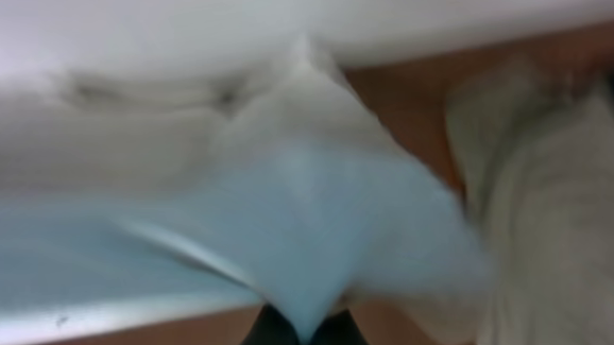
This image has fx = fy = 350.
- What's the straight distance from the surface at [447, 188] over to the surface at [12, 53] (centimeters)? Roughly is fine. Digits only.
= 65
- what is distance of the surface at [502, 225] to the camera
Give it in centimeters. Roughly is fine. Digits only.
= 40
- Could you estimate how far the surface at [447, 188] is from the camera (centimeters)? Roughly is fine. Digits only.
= 46
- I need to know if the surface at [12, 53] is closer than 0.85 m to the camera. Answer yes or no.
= yes
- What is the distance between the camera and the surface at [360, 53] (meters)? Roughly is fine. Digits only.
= 0.56
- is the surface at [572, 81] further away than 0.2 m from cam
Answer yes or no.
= yes
